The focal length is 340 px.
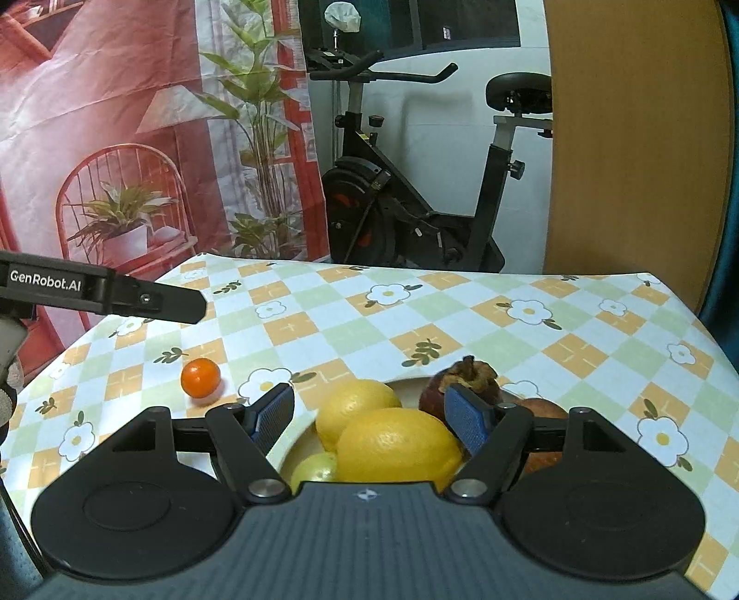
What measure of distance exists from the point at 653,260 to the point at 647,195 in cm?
10.7

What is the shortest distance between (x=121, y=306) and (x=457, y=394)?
0.502 feet

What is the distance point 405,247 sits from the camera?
4.077 feet

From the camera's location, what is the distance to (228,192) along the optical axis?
38.61 inches

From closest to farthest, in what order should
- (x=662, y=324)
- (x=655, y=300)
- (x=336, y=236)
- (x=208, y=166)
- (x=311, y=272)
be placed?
(x=662, y=324), (x=655, y=300), (x=311, y=272), (x=208, y=166), (x=336, y=236)

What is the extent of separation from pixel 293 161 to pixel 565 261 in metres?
0.922

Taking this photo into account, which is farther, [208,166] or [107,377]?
[208,166]

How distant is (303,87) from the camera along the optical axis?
1014 millimetres

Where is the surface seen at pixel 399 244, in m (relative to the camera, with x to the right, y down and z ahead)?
(0.123, -0.217, 1.263)

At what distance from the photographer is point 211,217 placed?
3.173 ft

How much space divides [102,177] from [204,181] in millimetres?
321

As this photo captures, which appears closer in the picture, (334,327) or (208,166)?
(334,327)

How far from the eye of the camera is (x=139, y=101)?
667 millimetres

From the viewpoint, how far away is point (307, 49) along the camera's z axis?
3.286 ft

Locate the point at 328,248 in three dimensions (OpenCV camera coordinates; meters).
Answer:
(-0.148, -0.218, 1.344)

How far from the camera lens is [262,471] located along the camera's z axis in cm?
6.1

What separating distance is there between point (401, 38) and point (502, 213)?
0.941 m

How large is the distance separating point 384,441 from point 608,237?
0.518m

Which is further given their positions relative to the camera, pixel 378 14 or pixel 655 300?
pixel 378 14

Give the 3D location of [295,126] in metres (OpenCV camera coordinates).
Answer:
(-0.243, -0.605, 1.054)

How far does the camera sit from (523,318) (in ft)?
1.199

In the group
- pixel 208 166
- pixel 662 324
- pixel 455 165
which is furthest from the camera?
pixel 455 165

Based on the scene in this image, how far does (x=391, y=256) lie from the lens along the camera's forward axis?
1278mm
